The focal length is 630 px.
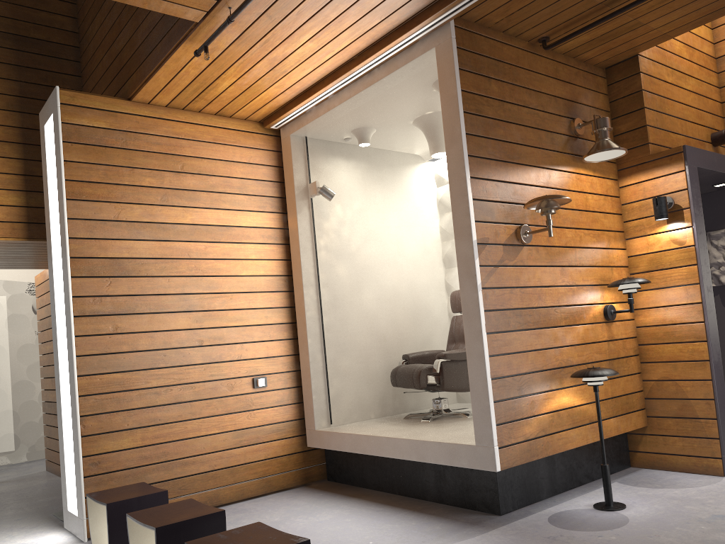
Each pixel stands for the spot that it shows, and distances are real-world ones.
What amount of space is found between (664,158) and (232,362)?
3.55 meters

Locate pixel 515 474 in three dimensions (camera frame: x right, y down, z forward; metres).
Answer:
(0.97, 1.08, 3.97)

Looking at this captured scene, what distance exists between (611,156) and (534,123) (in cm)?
64

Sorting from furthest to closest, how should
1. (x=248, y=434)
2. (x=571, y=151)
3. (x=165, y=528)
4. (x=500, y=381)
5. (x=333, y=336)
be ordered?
1. (x=333, y=336)
2. (x=248, y=434)
3. (x=571, y=151)
4. (x=500, y=381)
5. (x=165, y=528)

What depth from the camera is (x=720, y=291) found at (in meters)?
5.46

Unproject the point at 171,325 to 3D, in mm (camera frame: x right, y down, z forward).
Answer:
(-1409, 163, 4632)

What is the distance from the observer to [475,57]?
3896 millimetres

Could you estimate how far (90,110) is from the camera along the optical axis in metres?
4.43

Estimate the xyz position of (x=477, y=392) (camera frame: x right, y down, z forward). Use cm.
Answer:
(68, 53, 371)

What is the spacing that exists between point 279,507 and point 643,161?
12.1 feet

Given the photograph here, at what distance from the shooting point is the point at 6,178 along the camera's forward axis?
5120 mm

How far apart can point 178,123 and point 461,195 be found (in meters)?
2.40

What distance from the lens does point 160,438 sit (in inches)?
177

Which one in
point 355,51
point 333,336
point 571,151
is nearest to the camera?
point 355,51

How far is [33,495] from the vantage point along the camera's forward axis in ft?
19.2

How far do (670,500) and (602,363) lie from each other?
983 mm

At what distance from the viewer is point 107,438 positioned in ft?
14.0

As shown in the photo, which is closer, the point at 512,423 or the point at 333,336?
the point at 512,423

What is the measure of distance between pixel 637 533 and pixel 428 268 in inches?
129

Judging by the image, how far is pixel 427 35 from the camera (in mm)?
3934

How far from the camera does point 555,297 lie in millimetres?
4144

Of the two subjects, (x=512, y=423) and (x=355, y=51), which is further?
(x=355, y=51)

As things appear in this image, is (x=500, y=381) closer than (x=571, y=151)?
Yes
